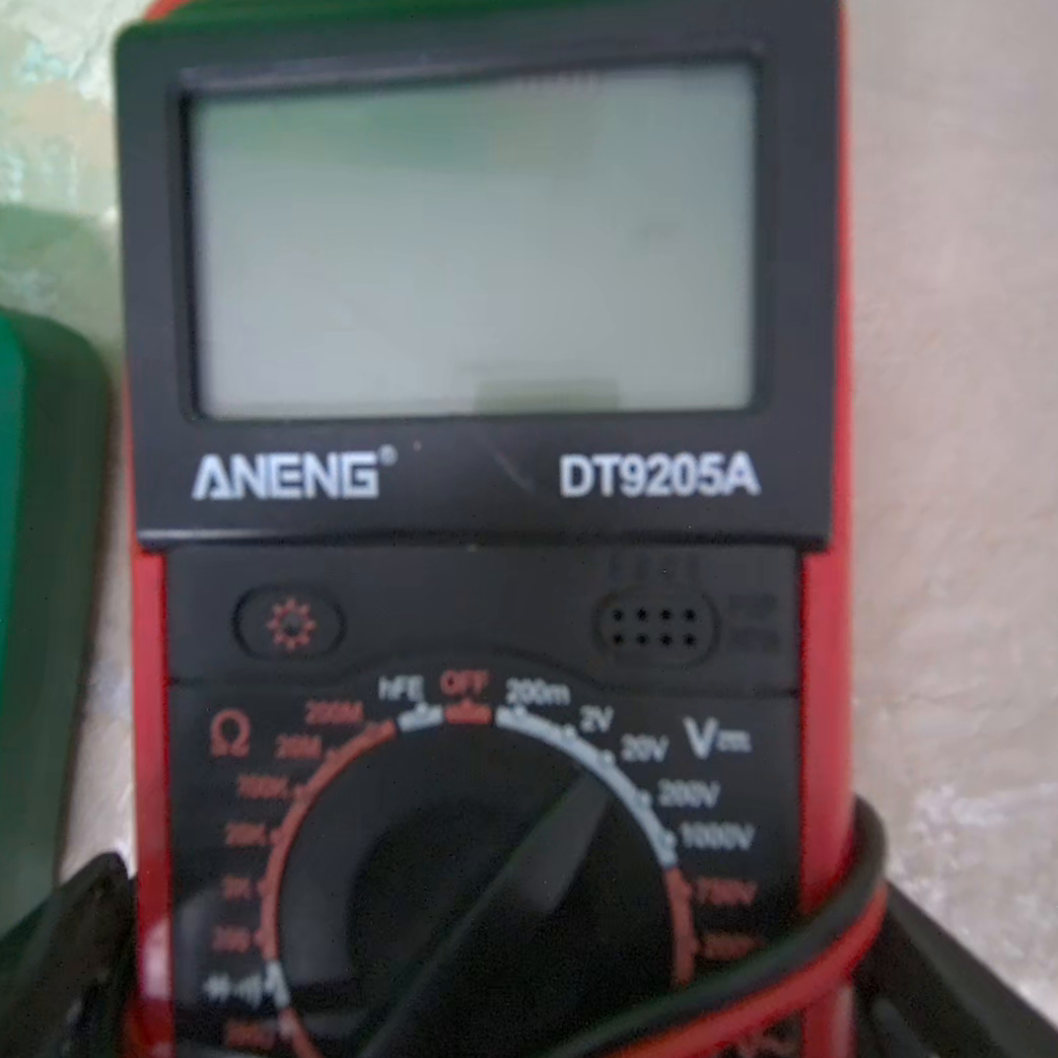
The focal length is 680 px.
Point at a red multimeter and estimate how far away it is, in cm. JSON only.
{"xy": [483, 155], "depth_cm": 7.2}
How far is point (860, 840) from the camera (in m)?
0.076
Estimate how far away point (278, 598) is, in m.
0.075
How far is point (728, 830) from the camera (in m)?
0.071
